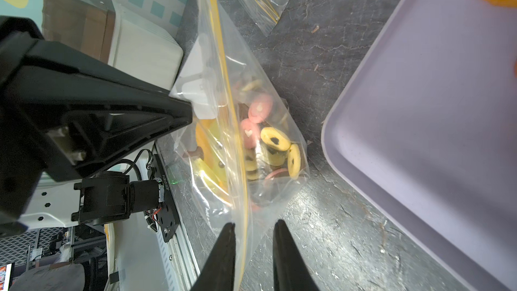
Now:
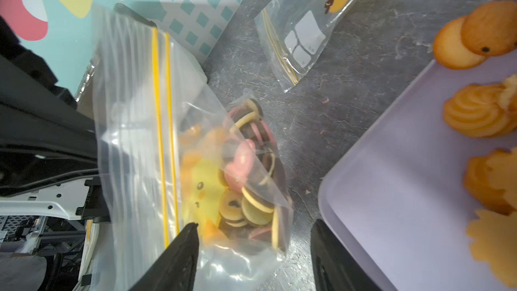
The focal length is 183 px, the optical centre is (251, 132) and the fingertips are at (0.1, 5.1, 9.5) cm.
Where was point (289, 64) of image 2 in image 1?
out of view
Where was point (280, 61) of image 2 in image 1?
out of view
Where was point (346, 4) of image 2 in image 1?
out of view
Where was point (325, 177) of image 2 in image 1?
[326, 119]
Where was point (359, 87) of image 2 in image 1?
out of view
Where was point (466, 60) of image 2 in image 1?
out of view
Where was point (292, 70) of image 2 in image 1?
[270, 4]
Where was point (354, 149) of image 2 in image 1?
[360, 70]
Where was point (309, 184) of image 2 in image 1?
[309, 133]
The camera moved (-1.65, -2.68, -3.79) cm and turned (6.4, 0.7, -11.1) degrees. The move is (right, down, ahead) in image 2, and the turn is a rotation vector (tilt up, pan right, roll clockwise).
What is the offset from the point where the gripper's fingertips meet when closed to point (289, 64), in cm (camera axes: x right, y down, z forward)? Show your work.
Match in image 1: out of view, so can't triangulate
Estimated depth ≈ 28.9 cm
Right of the camera ≈ 6.0 cm
Down from the camera ≈ -10.0 cm
From the fingertips = (right, down, depth) - fingertips = (6.0, -10.0, 28.9) - (0.1, 5.1, 9.5) = (5.9, -15.1, 19.4) cm
Would closing now pinch that exact spot? no
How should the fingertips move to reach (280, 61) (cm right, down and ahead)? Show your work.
Match in image 1: out of view, so can't triangulate
Estimated depth ≈ 30.4 cm
Right of the camera ≈ 4.9 cm
Down from the camera ≈ -11.0 cm
From the fingertips = (right, down, depth) - fingertips = (4.9, -11.0, 30.4) - (0.1, 5.1, 9.5) = (4.8, -16.1, 20.9) cm
Would closing now pinch that exact spot? no
